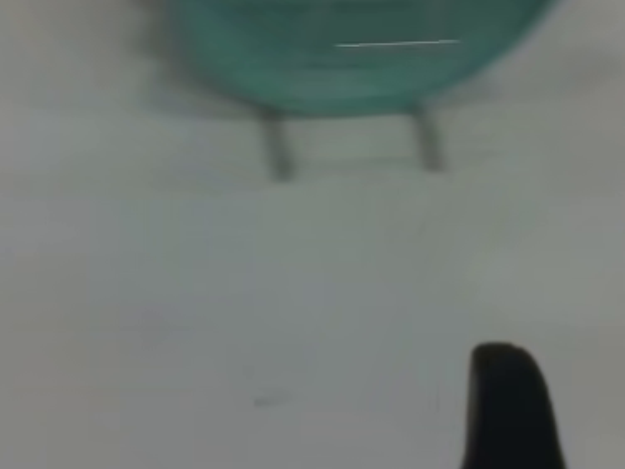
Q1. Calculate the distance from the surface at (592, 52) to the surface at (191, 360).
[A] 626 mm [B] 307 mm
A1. [B] 307 mm

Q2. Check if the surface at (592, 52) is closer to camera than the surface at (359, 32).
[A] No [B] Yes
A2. [A] No

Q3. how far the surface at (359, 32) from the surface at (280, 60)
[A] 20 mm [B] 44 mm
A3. [B] 44 mm

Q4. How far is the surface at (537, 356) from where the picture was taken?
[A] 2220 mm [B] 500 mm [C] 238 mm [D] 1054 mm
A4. [B] 500 mm

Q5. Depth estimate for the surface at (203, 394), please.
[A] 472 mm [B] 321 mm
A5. [A] 472 mm

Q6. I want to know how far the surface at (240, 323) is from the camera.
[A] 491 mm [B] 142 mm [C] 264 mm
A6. [A] 491 mm

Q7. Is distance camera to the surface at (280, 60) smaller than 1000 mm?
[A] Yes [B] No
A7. [A] Yes

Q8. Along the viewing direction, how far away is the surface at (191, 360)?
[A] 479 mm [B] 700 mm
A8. [A] 479 mm

